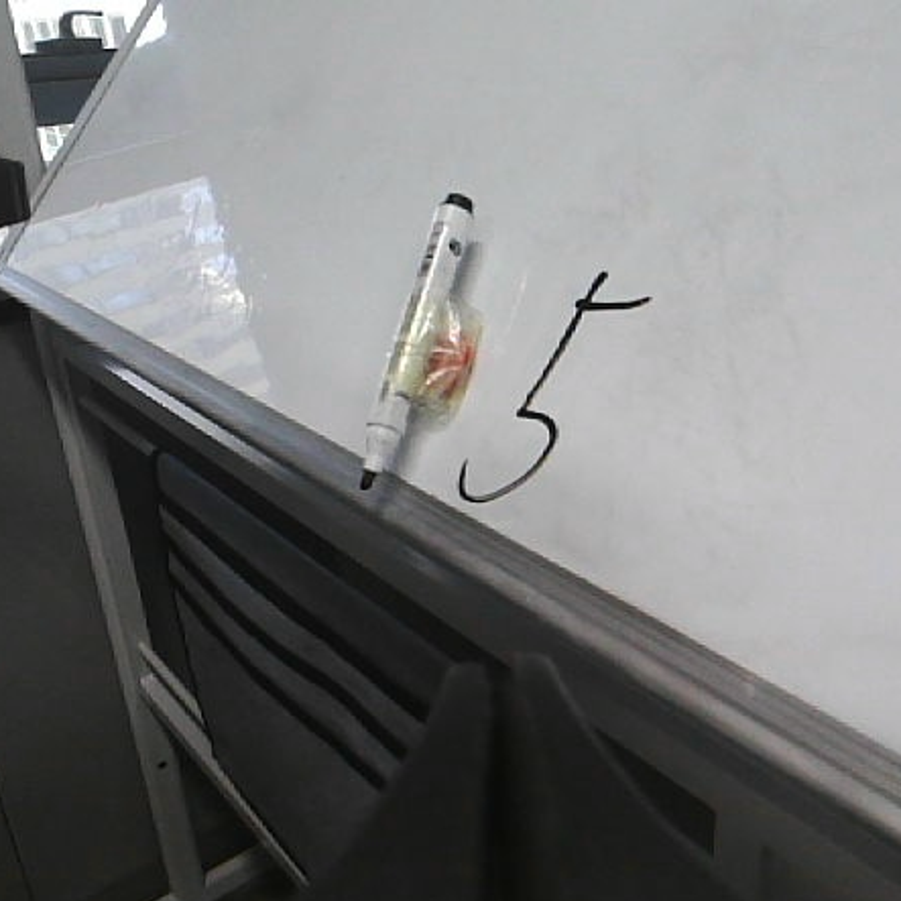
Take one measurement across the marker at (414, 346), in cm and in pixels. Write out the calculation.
Actual size ≈ 12.6 cm
Edge pixels: (370, 485), (463, 196)
Size in pixels = √((463 − 370)² + (485 − 196)²) = 304 px
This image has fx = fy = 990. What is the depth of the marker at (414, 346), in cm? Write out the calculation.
Depth = focal length × actual size / size in pixels = 990 × 12.6 / 304 = 41.0 cm
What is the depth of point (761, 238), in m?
0.335
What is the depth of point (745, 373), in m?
0.319
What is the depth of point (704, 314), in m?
0.339
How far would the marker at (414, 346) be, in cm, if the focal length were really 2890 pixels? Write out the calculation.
Depth = focal length × actual size / size in pixels = 2890 × 12.6 / 304 = 119.8 cm
